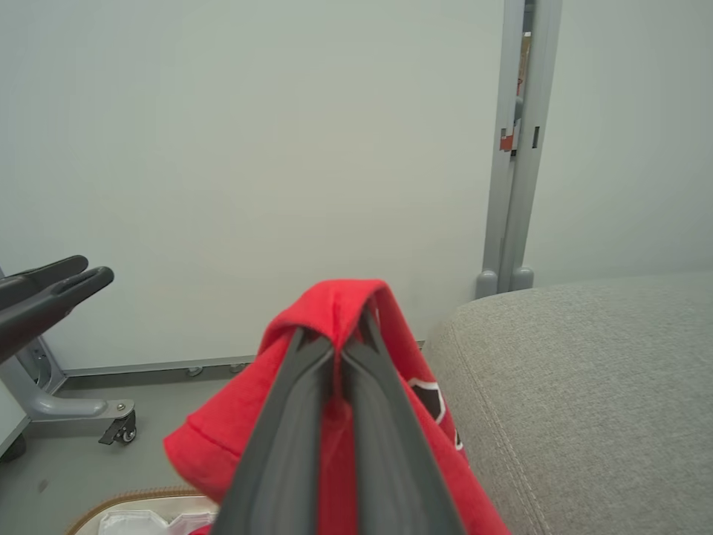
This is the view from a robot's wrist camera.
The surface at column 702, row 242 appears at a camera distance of 728 millimeters.
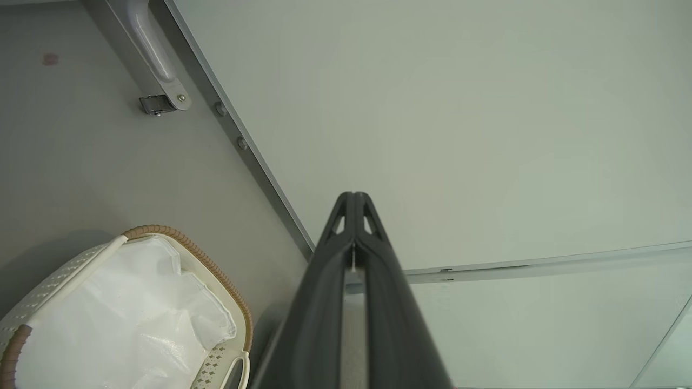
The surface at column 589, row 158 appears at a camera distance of 546 millimeters.
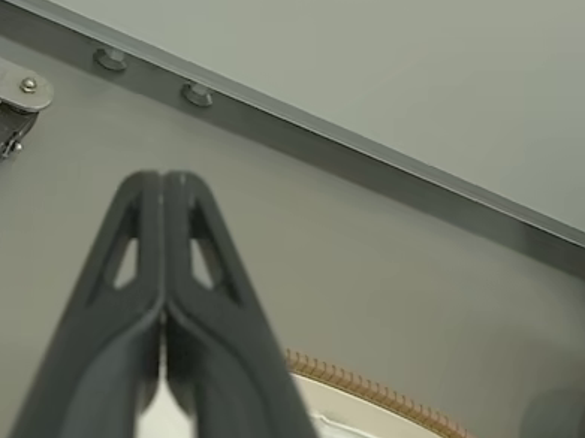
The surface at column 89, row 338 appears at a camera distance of 76 millimeters.
